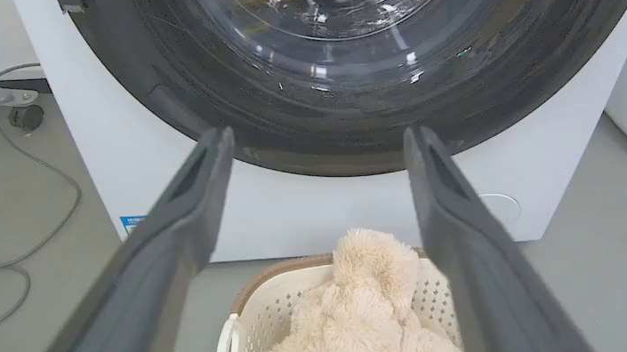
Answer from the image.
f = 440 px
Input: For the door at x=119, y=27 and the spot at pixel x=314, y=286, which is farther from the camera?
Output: the spot at pixel x=314, y=286
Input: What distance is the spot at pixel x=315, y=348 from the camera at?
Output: 45.6cm
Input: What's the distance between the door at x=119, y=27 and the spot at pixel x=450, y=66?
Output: 30.4cm
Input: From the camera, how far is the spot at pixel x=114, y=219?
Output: 58.0cm
